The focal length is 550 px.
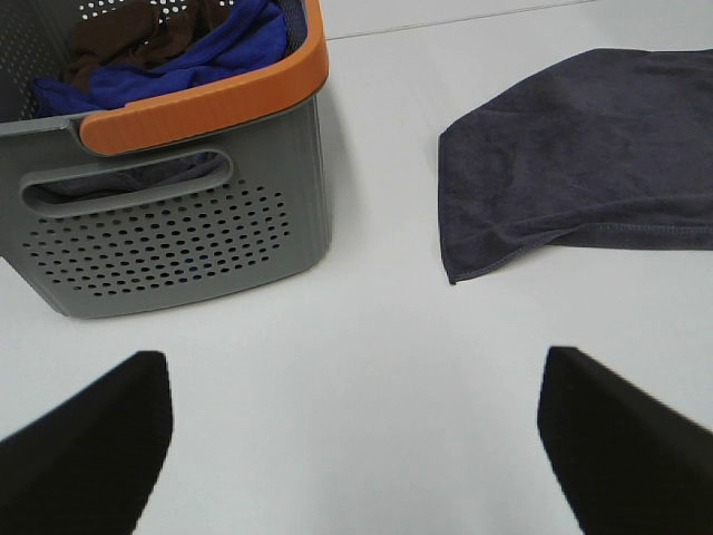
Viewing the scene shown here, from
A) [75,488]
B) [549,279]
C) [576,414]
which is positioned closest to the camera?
[75,488]

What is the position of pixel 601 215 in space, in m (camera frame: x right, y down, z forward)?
(0.208, -0.023, 0.466)

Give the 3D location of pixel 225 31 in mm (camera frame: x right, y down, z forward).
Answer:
(-130, -214, 560)

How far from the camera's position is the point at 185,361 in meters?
0.41

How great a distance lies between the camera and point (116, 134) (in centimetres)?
29.2

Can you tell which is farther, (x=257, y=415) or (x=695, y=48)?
(x=695, y=48)

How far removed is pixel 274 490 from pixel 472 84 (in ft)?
1.53

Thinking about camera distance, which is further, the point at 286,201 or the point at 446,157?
the point at 446,157

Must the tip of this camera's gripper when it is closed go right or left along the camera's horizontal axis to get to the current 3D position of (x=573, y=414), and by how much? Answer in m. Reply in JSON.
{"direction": "right", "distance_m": 0.042}

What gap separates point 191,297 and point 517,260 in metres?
0.26

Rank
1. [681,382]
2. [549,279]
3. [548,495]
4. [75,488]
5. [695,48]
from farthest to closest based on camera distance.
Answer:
[695,48]
[549,279]
[681,382]
[548,495]
[75,488]

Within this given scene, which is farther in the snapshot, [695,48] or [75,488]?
[695,48]

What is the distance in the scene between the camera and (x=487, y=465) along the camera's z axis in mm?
348

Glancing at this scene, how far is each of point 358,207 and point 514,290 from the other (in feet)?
0.52

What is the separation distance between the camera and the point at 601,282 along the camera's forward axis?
433 millimetres

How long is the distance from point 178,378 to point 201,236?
0.11 m

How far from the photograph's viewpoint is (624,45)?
64.9 cm

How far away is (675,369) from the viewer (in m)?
0.38

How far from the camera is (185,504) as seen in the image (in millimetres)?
346

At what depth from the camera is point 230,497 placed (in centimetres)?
34.7

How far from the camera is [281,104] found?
1.028 ft

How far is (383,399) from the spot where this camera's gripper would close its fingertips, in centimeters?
27.2

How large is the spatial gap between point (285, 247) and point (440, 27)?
429 mm

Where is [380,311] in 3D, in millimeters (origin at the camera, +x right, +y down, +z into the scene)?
(21, 53, 429)

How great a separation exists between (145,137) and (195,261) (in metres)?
0.12

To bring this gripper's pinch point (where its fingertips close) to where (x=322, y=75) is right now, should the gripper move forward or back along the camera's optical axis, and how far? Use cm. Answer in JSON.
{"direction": "forward", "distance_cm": 20.9}

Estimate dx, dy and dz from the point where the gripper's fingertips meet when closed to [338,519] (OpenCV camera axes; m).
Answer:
(-0.010, 0.135, 0.214)
